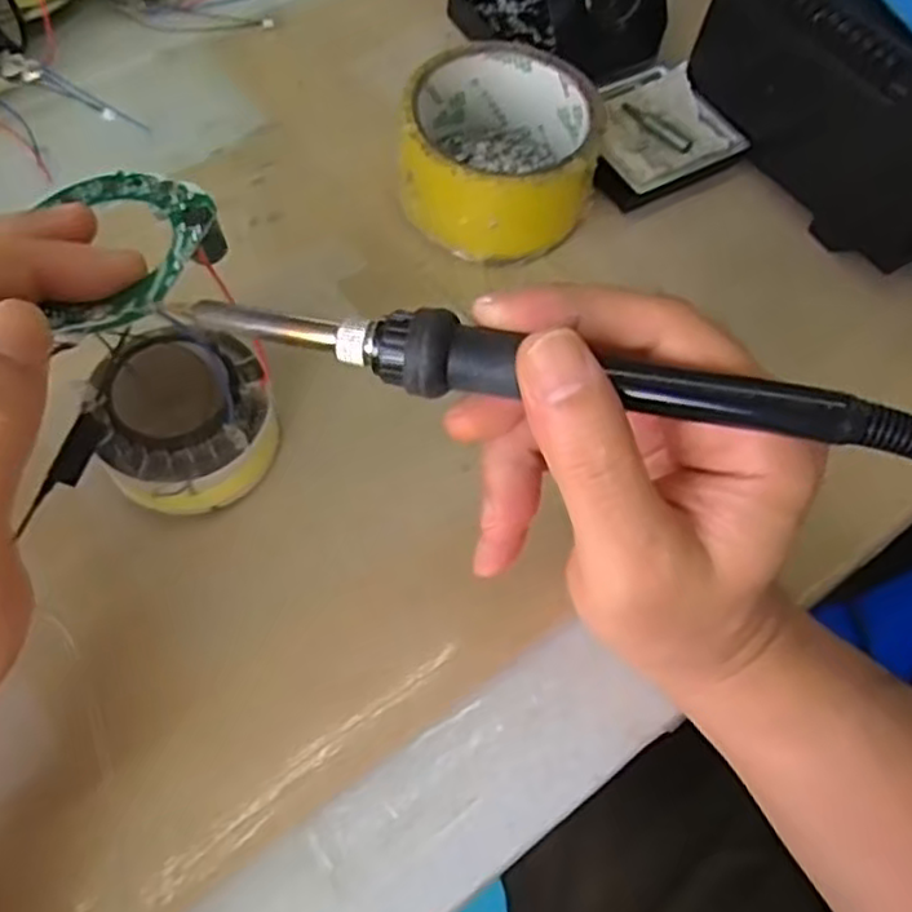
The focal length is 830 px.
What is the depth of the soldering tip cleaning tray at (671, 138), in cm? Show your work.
Opposite edges: (596, 187), (733, 126)
Real span ≈ 7.2 cm
Span in the image = √((733 - 596)² + (187 - 126)²) = 150 px
Depth = focal length · real span / span in the image = 830 · 7.2 / 150 = 39.8 cm
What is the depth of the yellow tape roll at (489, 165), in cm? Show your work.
Opposite edges: (501, 41), (501, 262)
Real span ≈ 9.8 cm
Span in the image = 262 - 41 = 221 px
Depth = focal length · real span / span in the image = 830 · 9.8 / 221 = 36.8 cm
